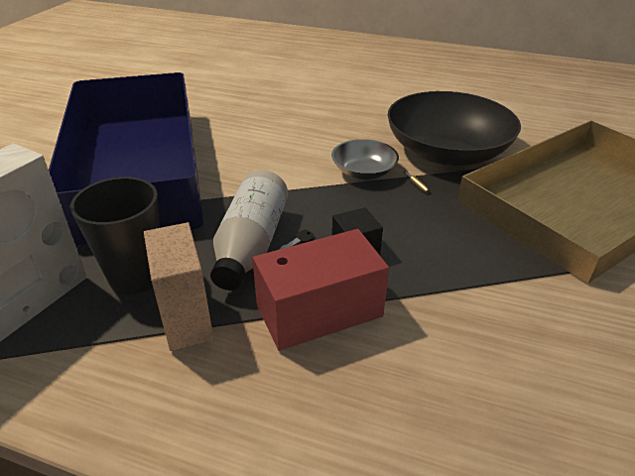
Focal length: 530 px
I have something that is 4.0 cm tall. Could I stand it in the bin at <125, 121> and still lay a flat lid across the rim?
Yep
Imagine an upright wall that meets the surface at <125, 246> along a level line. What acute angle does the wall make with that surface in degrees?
Approx. 7°
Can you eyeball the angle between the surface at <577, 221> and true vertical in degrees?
Approx. 90°
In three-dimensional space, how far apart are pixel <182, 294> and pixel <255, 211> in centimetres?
Approx. 13.8 cm
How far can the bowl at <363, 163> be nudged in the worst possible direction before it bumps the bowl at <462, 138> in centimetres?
Approx. 1.2 cm
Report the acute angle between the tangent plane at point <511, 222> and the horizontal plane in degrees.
Approx. 90°
